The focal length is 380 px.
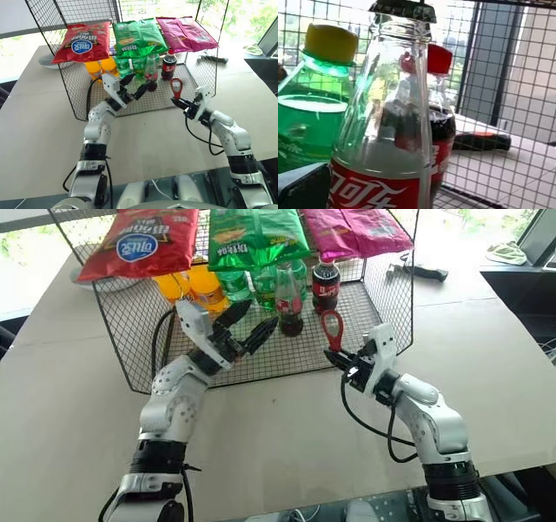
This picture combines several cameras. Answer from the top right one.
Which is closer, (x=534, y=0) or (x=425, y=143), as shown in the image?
(x=425, y=143)

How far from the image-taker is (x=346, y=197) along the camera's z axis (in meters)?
0.17

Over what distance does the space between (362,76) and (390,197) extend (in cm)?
5.7

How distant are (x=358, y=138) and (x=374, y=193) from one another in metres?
0.03

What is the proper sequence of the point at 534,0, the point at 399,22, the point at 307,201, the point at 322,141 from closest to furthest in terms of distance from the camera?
the point at 307,201 → the point at 399,22 → the point at 322,141 → the point at 534,0

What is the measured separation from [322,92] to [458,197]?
24.3 cm

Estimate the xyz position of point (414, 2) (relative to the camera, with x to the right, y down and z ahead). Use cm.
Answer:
(-0.1, -4.5, 17.3)

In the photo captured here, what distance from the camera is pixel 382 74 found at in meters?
0.17

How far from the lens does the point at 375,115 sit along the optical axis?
0.556 feet

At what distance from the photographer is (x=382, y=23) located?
0.17m

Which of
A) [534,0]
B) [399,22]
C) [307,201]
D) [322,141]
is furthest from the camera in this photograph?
[534,0]

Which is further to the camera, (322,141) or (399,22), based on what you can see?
(322,141)

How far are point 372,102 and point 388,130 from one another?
1.5 centimetres

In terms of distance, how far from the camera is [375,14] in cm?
17.0

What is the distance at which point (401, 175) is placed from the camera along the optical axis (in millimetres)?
169

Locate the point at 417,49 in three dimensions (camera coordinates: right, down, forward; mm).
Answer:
(0, -25, 175)

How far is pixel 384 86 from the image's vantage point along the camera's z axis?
172 millimetres

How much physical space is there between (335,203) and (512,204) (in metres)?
0.28

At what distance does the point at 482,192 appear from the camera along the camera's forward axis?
1.395 feet

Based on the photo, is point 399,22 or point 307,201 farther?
point 399,22

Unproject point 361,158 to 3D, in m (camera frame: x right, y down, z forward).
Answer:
(-0.025, 0.024, 0.167)

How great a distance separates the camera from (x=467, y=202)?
0.40 metres
